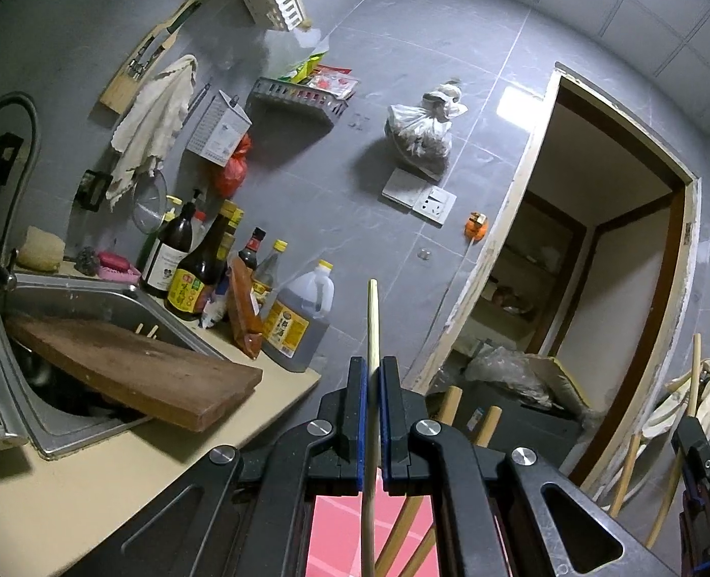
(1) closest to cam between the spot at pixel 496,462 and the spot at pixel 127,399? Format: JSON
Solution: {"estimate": "spot at pixel 496,462"}
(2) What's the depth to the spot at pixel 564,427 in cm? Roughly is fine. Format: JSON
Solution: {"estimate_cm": 100}
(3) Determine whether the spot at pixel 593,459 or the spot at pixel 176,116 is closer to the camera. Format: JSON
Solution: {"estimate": "spot at pixel 176,116"}
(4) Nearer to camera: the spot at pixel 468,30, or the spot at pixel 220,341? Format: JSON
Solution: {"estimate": "spot at pixel 220,341"}
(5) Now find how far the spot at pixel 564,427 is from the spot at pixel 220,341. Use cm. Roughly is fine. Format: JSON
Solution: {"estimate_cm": 131}
